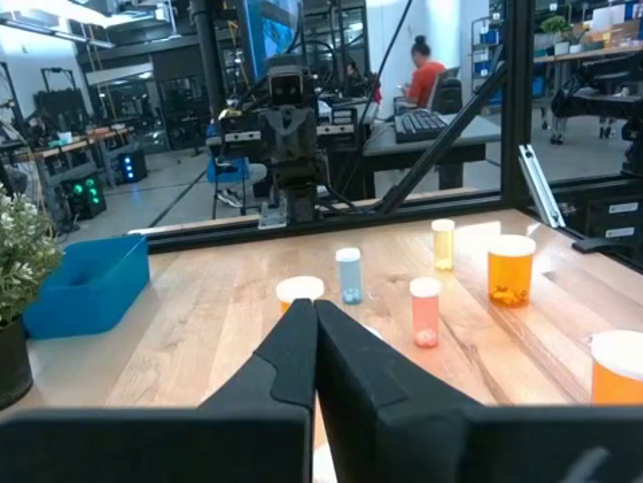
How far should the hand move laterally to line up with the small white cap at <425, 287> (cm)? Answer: right: 12
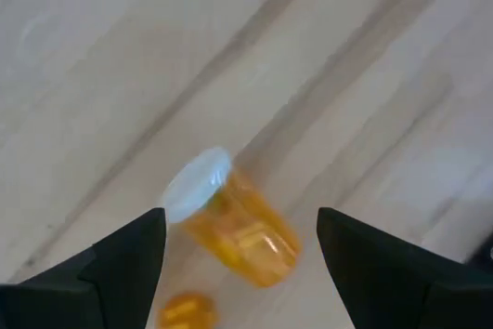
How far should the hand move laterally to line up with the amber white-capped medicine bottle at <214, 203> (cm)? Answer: left: 1
